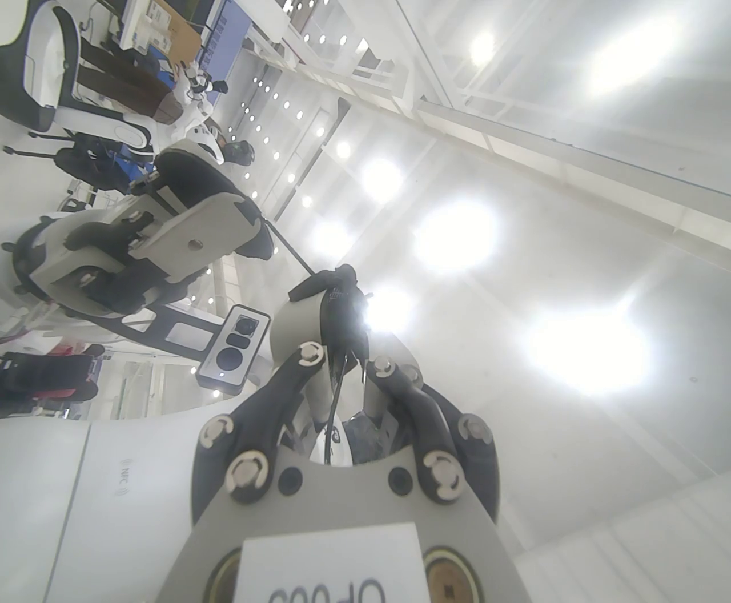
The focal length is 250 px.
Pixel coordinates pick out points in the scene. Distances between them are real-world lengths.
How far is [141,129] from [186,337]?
8.592 feet

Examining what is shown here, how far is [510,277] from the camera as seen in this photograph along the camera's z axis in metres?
3.95

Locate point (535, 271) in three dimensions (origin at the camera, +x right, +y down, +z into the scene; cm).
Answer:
(274.7, -42.1, 381.0)

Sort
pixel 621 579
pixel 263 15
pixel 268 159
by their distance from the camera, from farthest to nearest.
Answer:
pixel 268 159, pixel 263 15, pixel 621 579

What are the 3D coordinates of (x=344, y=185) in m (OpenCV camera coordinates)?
(-0.143, -2.346, 5.246)

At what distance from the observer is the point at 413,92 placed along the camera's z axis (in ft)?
15.43

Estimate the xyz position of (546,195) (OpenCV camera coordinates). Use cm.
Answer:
(293.7, -158.0, 384.8)

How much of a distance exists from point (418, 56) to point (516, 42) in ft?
4.90

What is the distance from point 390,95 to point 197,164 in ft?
19.80

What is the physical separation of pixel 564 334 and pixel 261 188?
22.026ft

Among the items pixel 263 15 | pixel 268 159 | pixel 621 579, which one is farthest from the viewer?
pixel 268 159

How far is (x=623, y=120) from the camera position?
3193 millimetres

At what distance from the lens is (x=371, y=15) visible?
4.27 metres

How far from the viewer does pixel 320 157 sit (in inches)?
220.89

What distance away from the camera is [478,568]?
0.168 ft

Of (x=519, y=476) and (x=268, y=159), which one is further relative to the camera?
(x=268, y=159)

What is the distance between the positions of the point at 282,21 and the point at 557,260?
6.23 meters

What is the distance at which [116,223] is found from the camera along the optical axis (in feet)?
0.36

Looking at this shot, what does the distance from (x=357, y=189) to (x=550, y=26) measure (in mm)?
3528

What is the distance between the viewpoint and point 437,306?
4.35 metres

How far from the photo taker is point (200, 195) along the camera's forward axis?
0.366 feet

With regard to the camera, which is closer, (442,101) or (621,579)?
(621,579)

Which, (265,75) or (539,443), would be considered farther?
(265,75)
